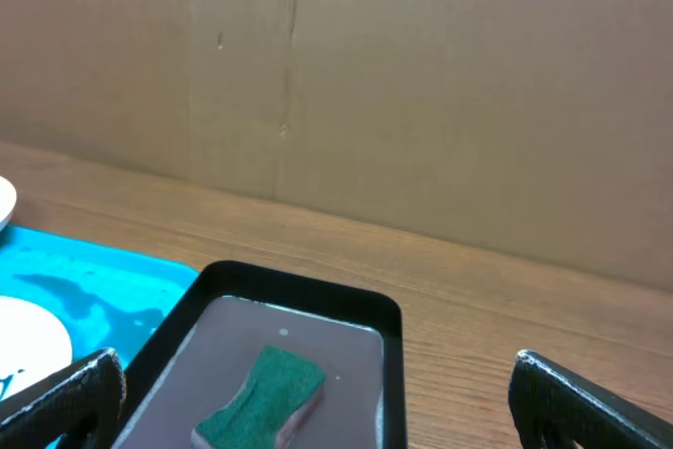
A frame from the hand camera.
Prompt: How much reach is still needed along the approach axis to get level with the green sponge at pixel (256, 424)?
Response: 106 mm.

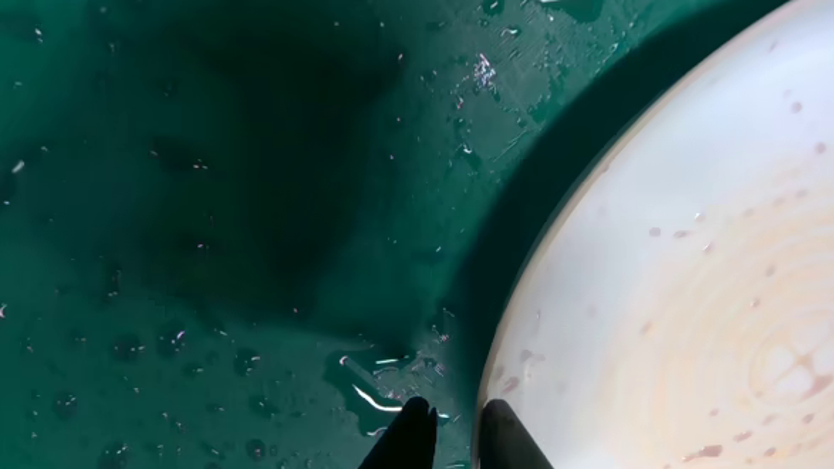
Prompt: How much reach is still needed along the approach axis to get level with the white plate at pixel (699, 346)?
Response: 24 mm.

